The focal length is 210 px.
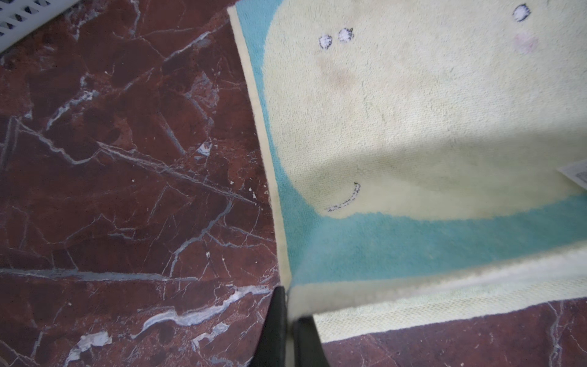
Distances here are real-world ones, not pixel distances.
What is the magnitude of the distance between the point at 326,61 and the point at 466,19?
0.09 m

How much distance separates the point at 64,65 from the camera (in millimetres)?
170

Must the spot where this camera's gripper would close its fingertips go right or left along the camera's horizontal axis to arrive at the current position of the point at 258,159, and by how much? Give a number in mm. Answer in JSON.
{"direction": "left", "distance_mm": 26}

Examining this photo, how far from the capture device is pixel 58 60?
0.559ft

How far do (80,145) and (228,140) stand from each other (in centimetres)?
12.8

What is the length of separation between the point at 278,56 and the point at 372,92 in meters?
0.07

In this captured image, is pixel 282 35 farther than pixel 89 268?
No

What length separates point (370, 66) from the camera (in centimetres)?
14.4

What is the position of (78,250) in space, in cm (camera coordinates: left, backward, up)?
(18.4, -17.6, -5.4)

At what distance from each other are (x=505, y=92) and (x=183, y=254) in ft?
0.85

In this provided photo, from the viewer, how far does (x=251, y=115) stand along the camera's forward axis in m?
0.16

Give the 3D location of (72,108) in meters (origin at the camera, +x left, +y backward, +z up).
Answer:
(0.183, -0.171, 0.058)

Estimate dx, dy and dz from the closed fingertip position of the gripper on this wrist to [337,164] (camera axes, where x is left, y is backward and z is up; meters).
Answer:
(-0.033, -0.055, 0.063)

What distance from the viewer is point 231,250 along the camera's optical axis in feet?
0.55

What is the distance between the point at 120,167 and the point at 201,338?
0.15 metres

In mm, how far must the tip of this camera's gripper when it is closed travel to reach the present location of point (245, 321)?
99

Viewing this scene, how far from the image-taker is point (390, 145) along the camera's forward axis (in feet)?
0.48

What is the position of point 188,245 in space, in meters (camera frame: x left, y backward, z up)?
(0.086, -0.169, -0.048)

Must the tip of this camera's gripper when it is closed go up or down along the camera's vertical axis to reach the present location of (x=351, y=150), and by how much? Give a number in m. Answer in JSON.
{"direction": "up", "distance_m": 0.072}

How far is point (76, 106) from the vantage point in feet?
0.56

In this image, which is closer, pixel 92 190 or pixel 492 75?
pixel 492 75

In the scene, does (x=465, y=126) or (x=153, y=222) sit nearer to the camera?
(x=465, y=126)

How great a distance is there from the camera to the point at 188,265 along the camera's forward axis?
6.67 inches

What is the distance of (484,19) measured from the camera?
5.38 inches
